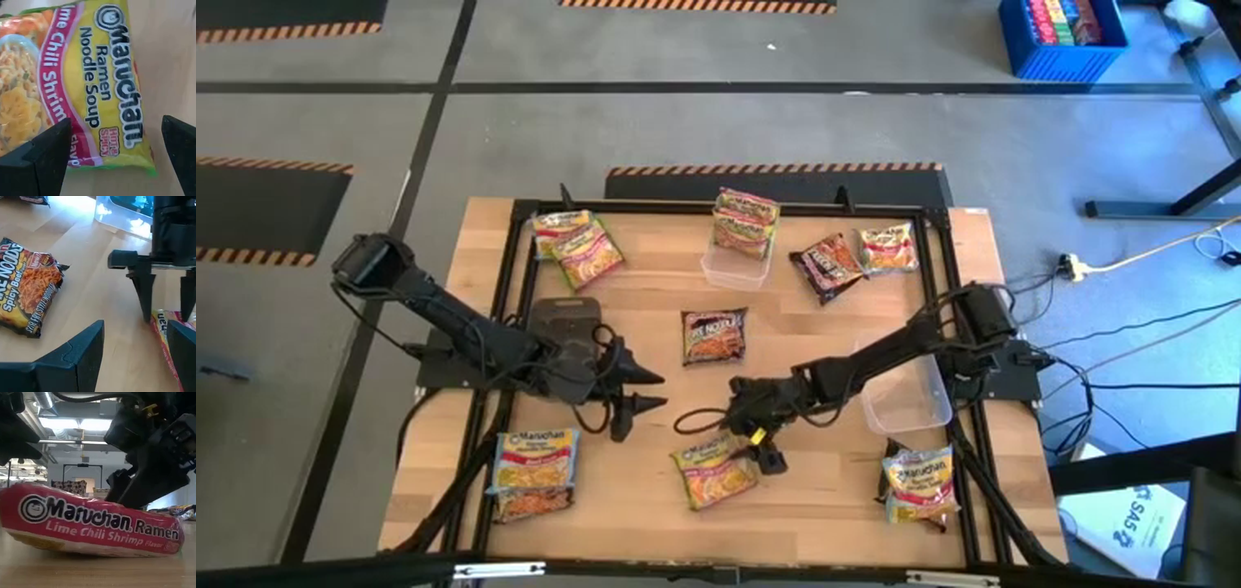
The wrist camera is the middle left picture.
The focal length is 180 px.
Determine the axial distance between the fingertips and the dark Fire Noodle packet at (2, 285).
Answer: Still 3.9 in.
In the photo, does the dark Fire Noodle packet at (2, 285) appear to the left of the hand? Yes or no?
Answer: yes
